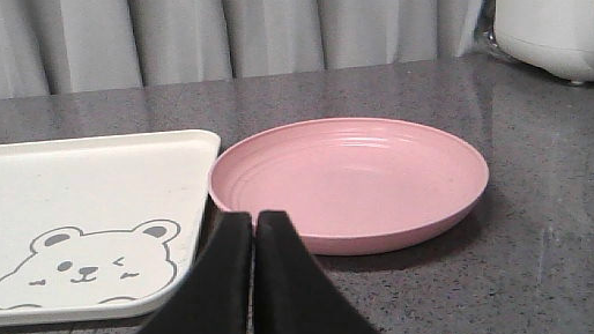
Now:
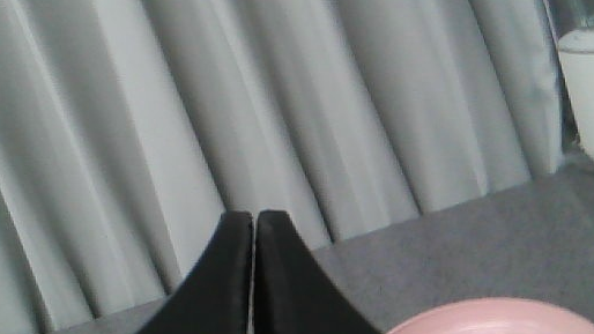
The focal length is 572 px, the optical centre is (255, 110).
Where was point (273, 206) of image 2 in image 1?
[182, 28]
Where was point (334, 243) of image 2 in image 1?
[235, 78]
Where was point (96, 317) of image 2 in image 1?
out of view
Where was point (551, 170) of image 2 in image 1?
[457, 54]
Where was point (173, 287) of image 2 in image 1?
[60, 88]
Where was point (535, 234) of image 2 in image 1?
[427, 93]
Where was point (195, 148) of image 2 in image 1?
out of view
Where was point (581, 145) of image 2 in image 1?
[492, 30]
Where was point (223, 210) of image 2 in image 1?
[129, 19]
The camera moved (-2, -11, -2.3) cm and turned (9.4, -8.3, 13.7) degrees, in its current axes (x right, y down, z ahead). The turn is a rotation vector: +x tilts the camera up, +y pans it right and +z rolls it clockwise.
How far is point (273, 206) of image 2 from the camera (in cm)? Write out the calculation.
In image 1: (182, 28)
Lens distortion: small
Without the rotation = (182, 28) rotated by (-9.4, 8.3, -13.7) degrees = (259, 131)
Shift in y = 131 - 206 = -75 px
Pixels from centre = 131 - 110 = 21 px
Depth = (focal length * move down - pixels from centre * move ahead) / shift = (572 * (-11) - 21 * (-2.3)) / (-75) = (-6292 - (-48.3)) / (-75) = -6243.7 / (-75) = 83.2 cm
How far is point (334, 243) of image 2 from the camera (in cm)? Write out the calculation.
In image 1: (235, 78)
Lens distortion: small
Without the rotation = (235, 78) rotated by (-9.4, 8.3, -13.7) degrees = (322, 167)
Shift in y = 167 - 243 = -76 px
Pixels from centre = 167 - 110 = 57 px
Depth = (focal length * move down - pixels from centre * move ahead) / shift = (572 * (-11) - 57 * (-2.3)) / (-76) = (-6292 - (-131.1)) / (-76) = -6160.9 / (-76) = 81.1 cm
